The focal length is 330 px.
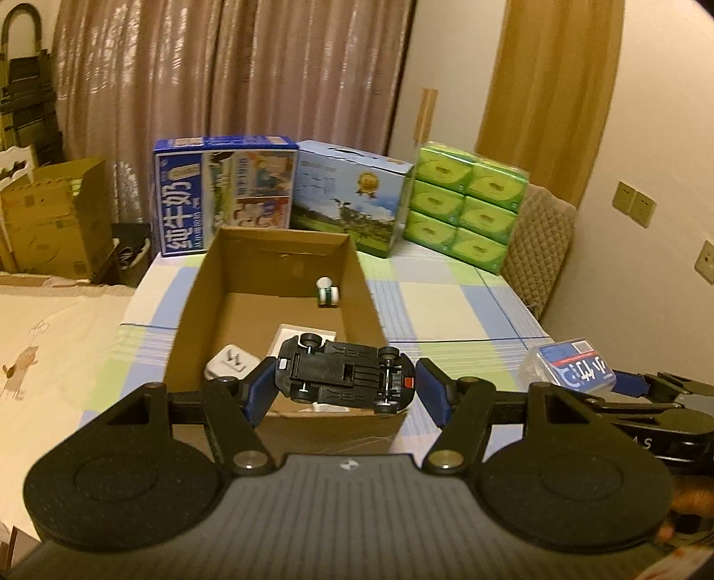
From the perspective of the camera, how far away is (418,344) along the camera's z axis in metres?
0.536

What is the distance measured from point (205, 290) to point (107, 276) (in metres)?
1.111

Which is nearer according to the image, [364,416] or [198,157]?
[364,416]

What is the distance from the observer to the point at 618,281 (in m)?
0.813

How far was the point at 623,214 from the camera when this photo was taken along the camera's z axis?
2.577ft

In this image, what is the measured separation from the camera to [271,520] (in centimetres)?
4.3

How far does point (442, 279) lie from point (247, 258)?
419mm

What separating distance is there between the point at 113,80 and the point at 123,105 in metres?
0.160

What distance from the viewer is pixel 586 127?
804 mm

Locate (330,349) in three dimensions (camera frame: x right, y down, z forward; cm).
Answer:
(-0.8, 2.9, 14.3)

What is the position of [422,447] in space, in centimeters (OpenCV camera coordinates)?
(9.2, 20.5, 37.2)

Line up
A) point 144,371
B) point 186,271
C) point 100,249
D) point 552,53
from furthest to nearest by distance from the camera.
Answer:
point 100,249, point 552,53, point 186,271, point 144,371

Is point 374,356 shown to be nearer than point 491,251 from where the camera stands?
Yes

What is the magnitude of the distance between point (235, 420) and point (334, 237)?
1.526ft

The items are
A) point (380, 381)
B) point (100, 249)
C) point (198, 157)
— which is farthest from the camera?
point (100, 249)

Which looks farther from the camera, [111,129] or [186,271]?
[111,129]

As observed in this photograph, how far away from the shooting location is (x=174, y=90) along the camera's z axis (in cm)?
123.5

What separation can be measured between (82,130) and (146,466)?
6.560 feet

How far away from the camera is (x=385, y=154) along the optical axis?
5.249 ft

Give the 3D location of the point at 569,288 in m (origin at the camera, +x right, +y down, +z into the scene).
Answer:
(0.814, 0.021, 1.038)

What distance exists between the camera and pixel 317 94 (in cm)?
139.7

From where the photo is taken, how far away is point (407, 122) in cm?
131.6

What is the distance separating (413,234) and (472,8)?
31.05 inches
